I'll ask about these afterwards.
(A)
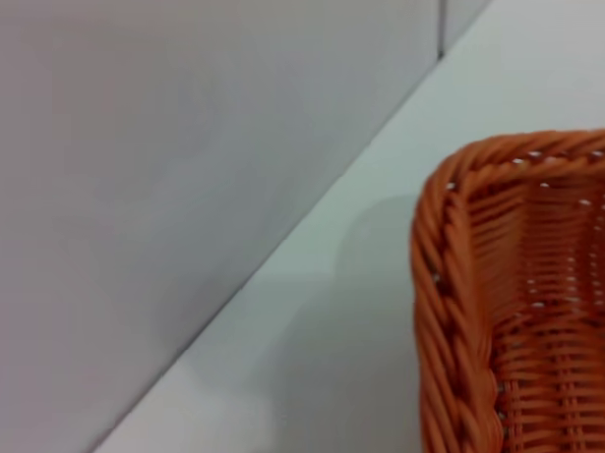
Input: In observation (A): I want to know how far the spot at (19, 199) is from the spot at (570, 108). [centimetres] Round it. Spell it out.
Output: twenty-nine centimetres
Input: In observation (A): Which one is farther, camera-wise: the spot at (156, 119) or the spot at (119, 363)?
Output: the spot at (119, 363)
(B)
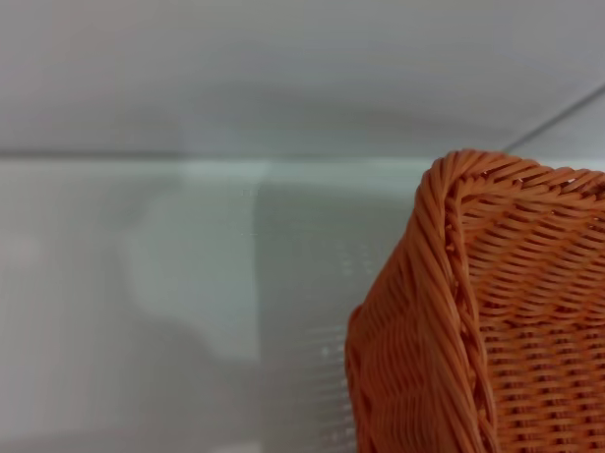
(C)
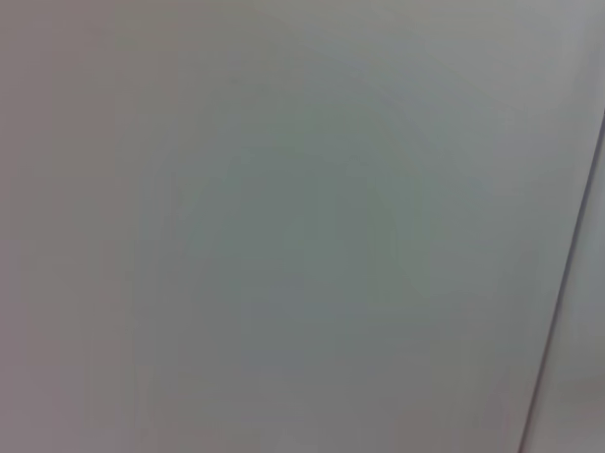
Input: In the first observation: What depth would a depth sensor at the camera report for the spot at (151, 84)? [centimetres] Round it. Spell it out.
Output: seventeen centimetres
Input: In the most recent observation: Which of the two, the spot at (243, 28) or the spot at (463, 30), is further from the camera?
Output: the spot at (463, 30)
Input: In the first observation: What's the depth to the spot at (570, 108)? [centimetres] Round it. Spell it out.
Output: thirty-three centimetres
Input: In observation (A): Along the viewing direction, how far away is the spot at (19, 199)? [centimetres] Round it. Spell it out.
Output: sixteen centimetres
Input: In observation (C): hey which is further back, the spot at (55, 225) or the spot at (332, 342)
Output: the spot at (332, 342)
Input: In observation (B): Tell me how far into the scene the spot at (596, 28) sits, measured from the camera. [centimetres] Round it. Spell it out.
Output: twenty-five centimetres
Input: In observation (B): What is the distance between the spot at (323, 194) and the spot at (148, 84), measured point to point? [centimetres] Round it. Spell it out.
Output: twelve centimetres
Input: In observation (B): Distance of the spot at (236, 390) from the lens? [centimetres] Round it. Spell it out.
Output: twenty-eight centimetres
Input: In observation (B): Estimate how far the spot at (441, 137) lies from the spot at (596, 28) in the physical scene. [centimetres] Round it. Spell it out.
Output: eleven centimetres
